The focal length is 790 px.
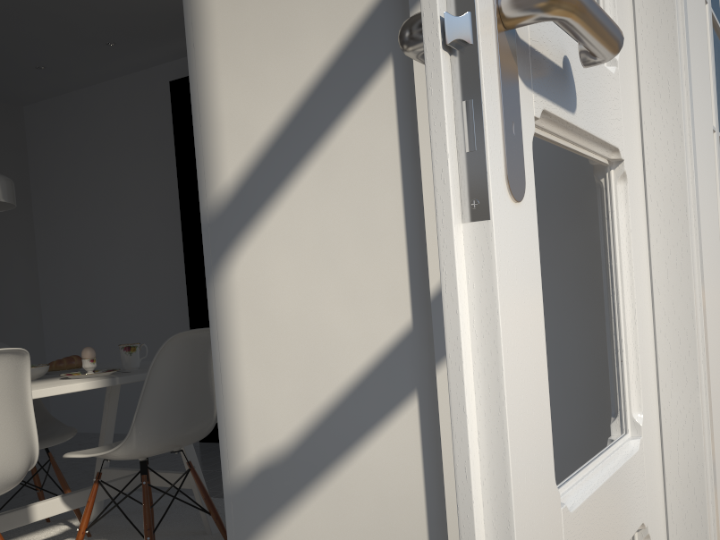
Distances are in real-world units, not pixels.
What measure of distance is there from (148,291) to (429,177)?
4670 mm

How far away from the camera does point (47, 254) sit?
6205 mm

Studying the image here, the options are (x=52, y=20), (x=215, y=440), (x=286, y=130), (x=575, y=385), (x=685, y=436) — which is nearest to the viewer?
(x=685, y=436)

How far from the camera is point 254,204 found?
4.98ft

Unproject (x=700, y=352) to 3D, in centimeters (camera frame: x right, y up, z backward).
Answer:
(44, -11, -103)

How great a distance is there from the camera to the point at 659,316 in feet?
3.40

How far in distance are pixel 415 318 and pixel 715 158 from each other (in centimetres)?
206

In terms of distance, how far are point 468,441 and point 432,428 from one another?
770 millimetres

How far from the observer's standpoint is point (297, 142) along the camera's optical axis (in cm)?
146

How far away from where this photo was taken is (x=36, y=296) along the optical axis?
623 centimetres

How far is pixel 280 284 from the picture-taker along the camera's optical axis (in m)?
1.49

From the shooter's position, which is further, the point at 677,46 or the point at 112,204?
the point at 112,204

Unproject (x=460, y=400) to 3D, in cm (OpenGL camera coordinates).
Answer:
(7, -9, -57)

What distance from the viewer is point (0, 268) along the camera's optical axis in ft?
19.7

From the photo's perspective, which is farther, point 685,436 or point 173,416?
point 173,416

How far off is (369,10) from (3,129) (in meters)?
5.53

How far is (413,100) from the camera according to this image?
1.34m

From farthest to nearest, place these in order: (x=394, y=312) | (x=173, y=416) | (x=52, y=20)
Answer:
(x=52, y=20), (x=173, y=416), (x=394, y=312)

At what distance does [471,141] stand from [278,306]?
95 centimetres

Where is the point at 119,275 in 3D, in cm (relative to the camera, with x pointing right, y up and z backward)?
(-176, -4, -580)

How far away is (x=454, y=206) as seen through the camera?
580 millimetres

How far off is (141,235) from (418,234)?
465 centimetres
